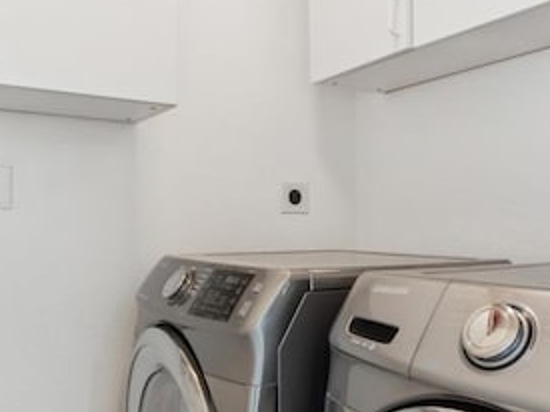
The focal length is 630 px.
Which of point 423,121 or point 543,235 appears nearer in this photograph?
point 543,235

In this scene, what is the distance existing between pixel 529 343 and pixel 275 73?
1567 millimetres

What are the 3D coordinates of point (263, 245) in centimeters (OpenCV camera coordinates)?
(-4, 13, 209)

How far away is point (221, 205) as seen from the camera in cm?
203

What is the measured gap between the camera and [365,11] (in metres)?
1.77

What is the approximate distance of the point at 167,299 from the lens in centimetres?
148

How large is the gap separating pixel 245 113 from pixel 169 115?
0.88 ft

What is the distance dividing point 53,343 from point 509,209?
1.33m

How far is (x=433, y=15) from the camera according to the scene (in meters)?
1.56

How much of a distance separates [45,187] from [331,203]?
3.22 feet

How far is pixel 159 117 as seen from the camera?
1943mm

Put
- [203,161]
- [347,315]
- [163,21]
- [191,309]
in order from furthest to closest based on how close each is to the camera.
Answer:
[203,161] > [163,21] > [191,309] > [347,315]

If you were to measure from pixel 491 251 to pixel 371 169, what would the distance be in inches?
23.2

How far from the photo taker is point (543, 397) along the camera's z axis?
699 millimetres

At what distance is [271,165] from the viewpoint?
213cm

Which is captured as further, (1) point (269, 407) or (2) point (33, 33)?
(2) point (33, 33)

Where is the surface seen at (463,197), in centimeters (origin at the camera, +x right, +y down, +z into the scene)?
(57, -2, 189)

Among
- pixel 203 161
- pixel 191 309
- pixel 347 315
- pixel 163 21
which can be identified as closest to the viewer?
pixel 347 315

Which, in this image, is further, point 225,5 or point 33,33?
point 225,5

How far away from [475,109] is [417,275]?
98 centimetres

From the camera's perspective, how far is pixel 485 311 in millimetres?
833

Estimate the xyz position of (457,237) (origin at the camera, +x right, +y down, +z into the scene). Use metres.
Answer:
(0.55, 0.10, 1.90)

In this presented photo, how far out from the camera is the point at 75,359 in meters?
1.77
